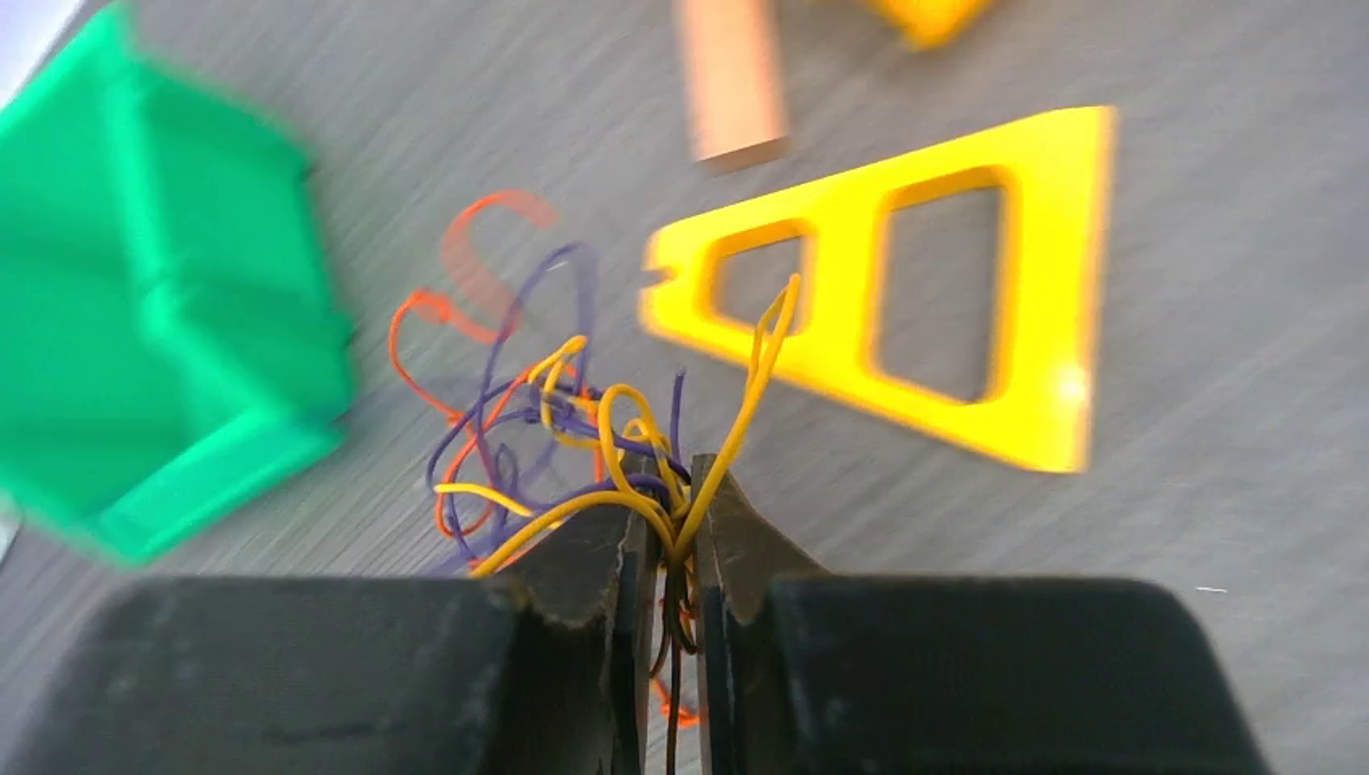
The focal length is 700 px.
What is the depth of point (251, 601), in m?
0.034
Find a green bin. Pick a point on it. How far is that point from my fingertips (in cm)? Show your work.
Where the fingertips would meet: pixel (674, 469), depth ≈ 14.9 cm
Green bin: pixel (178, 386), depth ≈ 32.9 cm
Forward = object depth − fingertip depth = 32.9 − 14.9 = 18.0 cm
Right of the fingertips ≈ -24.0 cm
Down from the fingertips ≈ -1.8 cm
Straight-line distance = √(forward² + right² + down²) = √(18.0² + (-24.0)² + (-1.8)²) = 30.1 cm
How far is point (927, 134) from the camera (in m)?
0.211
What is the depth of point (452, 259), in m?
0.280
